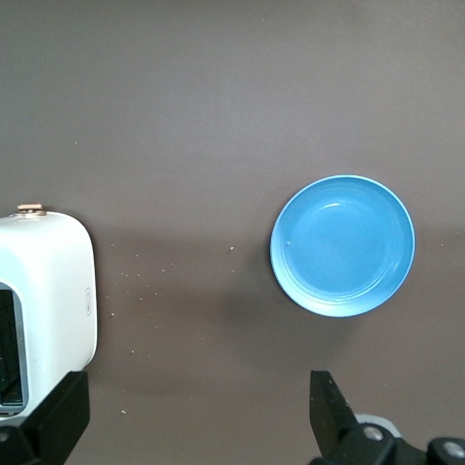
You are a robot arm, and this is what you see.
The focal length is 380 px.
What's the z-distance of the blue plate from the camera? Give it in centimetres. Answer: 53.1cm, roughly.
What's the actual width across the blue plate? Give it in centimetres. Answer: Best guess: 19.5cm.
Checking: how far is the toaster from my camera right now? Give it in centimetres. Answer: Around 37.0cm.
